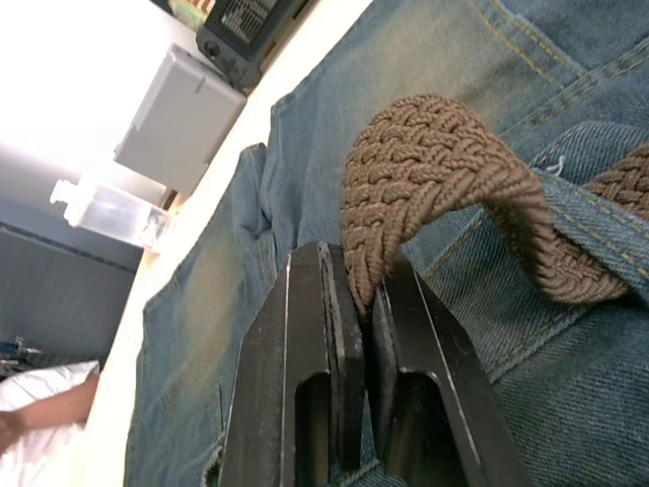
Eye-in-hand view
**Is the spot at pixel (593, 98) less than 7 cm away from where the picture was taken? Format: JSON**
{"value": false}

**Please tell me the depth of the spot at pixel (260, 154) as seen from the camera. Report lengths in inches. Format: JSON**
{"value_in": 15.1}

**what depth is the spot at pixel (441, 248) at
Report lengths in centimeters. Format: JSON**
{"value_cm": 14.7}

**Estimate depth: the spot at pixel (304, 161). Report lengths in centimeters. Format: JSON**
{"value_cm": 29.9}

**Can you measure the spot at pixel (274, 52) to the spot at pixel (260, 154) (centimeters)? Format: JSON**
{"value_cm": 23.7}

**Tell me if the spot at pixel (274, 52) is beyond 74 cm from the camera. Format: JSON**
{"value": false}

